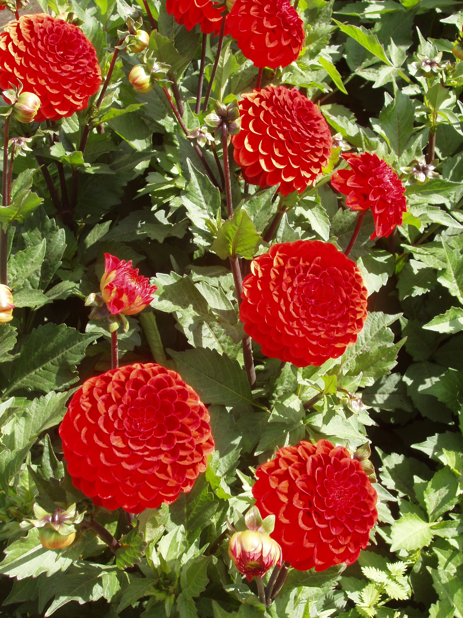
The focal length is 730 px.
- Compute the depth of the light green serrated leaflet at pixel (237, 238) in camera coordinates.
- 57.7 centimeters
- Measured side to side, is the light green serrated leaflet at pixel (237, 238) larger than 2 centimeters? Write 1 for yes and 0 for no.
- 1
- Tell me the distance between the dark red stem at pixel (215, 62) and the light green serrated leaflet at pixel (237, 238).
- 19.2 centimeters
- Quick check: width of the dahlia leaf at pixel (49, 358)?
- 5.3 centimeters
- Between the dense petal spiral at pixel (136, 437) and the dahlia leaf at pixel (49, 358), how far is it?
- 19.0 centimeters
